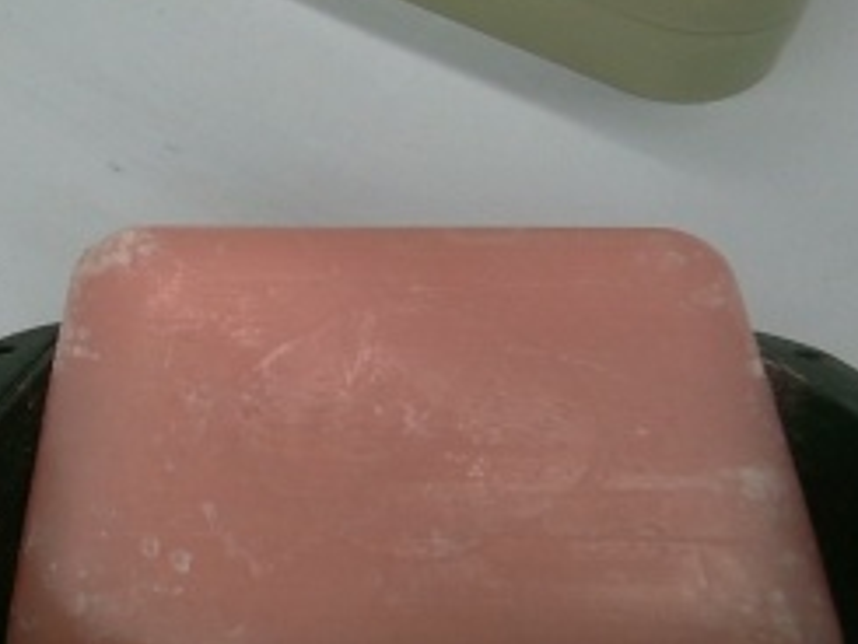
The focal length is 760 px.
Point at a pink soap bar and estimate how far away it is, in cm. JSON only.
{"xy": [418, 505], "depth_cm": 6.8}
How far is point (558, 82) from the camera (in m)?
0.134
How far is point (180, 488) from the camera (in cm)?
7.0
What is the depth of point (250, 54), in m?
0.139
